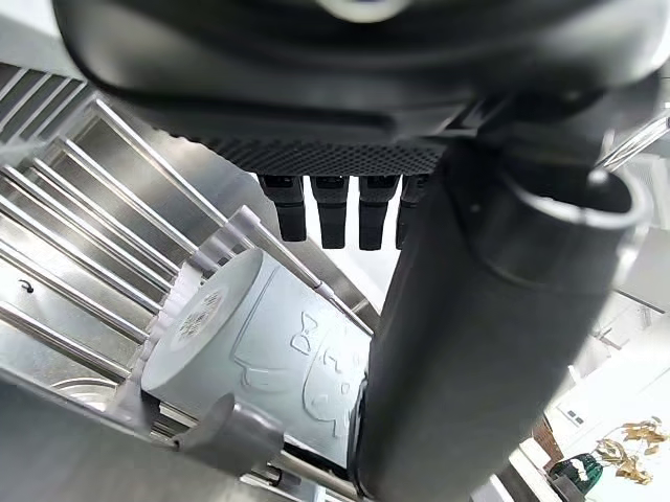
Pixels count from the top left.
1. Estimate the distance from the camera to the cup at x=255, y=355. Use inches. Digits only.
3.9
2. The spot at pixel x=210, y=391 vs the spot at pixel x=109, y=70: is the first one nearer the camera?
nope
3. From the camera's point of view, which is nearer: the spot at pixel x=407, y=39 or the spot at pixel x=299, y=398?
spot at pixel x=407, y=39
